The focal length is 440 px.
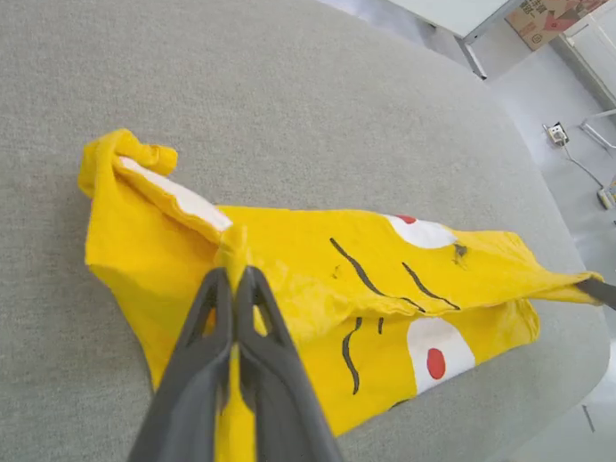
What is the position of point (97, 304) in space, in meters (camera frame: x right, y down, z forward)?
(-0.102, 0.036, 0.196)

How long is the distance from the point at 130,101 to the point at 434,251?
24.2cm

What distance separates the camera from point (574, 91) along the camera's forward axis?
120.99 inches

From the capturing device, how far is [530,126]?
7.295ft

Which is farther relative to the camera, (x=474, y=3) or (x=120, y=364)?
(x=474, y=3)

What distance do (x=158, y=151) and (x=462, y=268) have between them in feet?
0.813

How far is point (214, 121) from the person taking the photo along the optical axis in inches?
11.46

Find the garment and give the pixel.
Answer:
(327,302)

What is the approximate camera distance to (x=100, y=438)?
178 mm

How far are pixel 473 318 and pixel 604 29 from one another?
12.360 feet

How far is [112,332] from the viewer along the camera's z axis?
0.196 meters

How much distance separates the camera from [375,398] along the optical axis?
28.0cm

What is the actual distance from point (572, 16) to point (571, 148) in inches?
30.40

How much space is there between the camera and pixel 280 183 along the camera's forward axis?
1.013ft

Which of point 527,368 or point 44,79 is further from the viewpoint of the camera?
point 527,368

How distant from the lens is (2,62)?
20.9 centimetres

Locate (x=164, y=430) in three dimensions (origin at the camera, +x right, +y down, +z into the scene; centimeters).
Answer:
(-2.1, 3.0, 6.1)
